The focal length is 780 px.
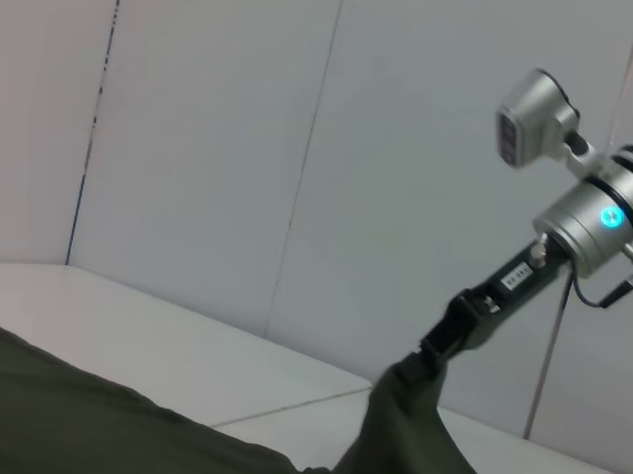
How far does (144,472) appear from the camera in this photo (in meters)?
0.56

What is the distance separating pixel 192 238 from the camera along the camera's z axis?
114.0 cm

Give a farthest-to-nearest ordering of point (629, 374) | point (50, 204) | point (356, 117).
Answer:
point (50, 204), point (356, 117), point (629, 374)

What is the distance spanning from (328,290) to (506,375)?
0.26 meters

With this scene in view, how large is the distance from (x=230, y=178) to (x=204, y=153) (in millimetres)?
58

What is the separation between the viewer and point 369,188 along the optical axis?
3.292ft

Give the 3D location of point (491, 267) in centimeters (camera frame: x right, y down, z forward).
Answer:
(20.7, 3.6, 92.4)

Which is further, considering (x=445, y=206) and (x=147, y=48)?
(x=147, y=48)

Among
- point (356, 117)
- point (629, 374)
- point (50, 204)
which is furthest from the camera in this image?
point (50, 204)

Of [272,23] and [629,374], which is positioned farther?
[272,23]

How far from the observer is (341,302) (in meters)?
1.02

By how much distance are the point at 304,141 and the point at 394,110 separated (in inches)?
5.27

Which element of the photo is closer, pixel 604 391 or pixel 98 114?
pixel 604 391

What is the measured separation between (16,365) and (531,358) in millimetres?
554

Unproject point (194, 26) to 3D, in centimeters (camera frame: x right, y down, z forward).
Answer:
(-17.6, -30.3, 114.3)

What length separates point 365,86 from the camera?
1009 millimetres

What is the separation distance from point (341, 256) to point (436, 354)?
1.551ft

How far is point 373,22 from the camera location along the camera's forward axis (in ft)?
3.30

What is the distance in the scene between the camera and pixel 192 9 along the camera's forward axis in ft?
3.76

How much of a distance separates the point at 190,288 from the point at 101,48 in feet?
1.28

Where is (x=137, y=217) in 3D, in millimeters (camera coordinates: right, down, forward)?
(-270, -30, 1186)

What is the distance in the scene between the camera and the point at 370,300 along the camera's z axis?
100.0 cm

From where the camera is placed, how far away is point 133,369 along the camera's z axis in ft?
2.63
